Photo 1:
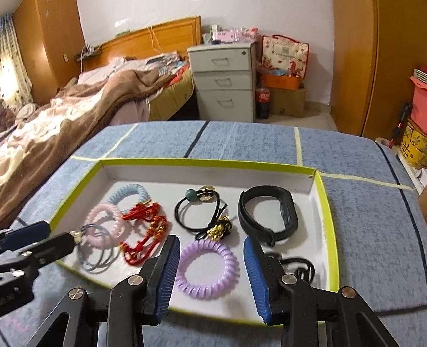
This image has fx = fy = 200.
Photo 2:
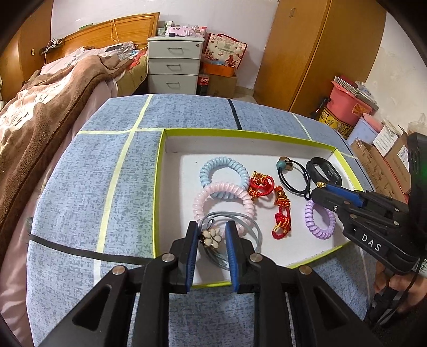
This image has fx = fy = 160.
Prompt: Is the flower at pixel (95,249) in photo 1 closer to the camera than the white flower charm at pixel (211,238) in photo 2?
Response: no

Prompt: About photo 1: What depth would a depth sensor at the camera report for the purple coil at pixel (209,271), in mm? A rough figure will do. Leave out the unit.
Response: 155

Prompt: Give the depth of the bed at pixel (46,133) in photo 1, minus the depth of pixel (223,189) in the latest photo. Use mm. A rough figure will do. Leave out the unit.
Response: 573

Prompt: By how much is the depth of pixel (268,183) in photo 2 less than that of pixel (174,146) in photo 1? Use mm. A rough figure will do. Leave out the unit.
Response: 152

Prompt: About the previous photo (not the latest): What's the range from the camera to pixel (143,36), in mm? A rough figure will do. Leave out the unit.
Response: 1455

